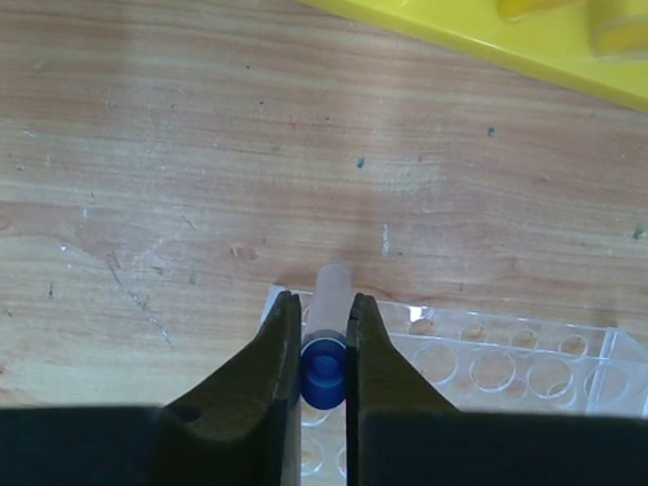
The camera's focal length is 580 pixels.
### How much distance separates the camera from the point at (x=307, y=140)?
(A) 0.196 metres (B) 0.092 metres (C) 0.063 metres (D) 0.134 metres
A

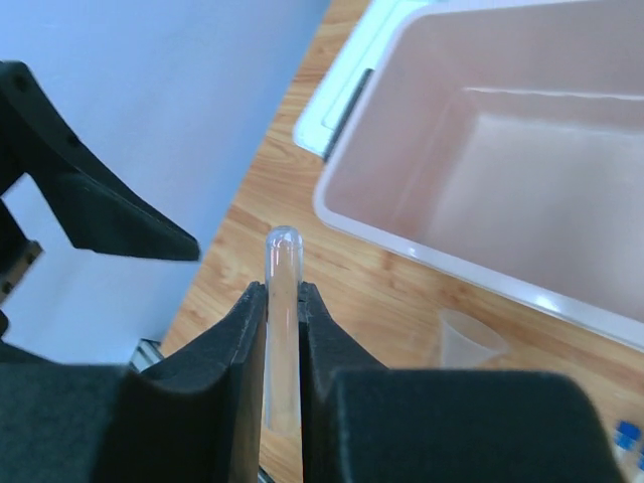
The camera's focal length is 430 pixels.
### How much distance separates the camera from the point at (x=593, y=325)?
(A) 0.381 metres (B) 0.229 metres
B

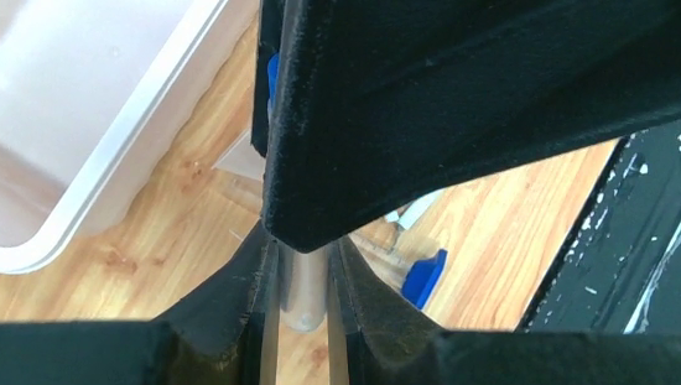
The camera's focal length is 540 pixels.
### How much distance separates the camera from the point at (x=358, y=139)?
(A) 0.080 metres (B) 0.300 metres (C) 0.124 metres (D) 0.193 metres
A

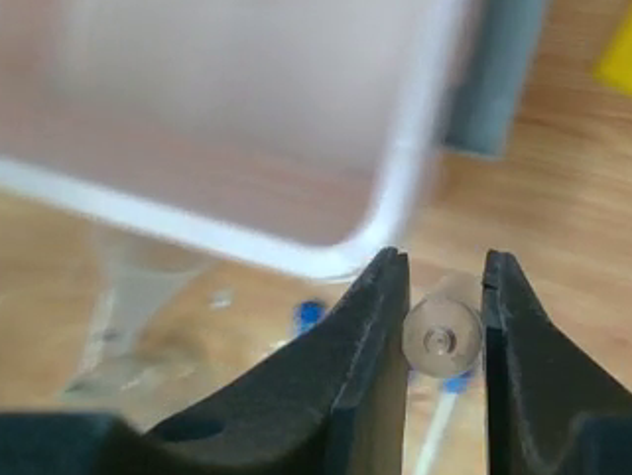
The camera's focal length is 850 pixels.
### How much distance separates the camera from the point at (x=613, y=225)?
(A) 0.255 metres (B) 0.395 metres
B

